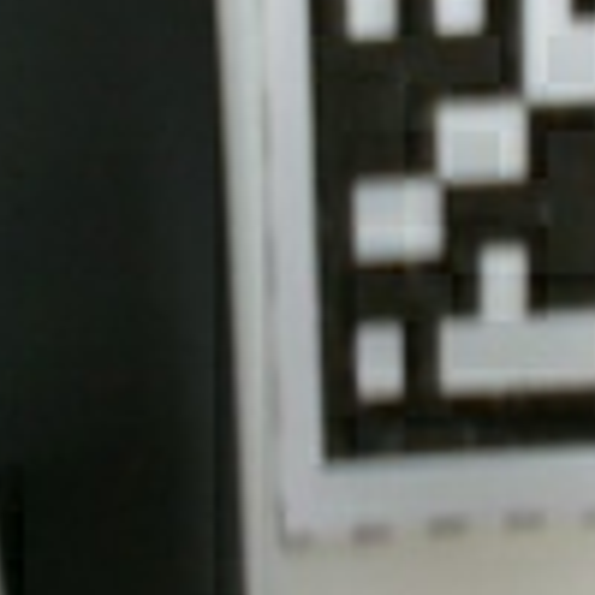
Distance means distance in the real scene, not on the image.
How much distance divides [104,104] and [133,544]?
0.039 m

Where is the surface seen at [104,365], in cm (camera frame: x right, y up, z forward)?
(-2.8, -0.6, 14.6)

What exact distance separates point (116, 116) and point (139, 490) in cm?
3.3

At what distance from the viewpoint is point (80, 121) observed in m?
0.140

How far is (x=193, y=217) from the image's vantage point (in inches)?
5.56

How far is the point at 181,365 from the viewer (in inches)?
5.72

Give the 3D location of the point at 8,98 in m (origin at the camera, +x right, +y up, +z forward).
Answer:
(-0.041, 0.016, 0.139)

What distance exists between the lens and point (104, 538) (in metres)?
0.150

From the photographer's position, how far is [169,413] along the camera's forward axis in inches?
5.77

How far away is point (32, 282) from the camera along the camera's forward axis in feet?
0.472

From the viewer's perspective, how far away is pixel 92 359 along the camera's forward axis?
14.5 cm

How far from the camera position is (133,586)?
0.496 ft

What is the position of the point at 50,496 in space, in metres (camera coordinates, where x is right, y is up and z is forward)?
(-0.037, -0.017, 0.149)

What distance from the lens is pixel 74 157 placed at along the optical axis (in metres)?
0.140

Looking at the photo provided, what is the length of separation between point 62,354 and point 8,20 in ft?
0.093
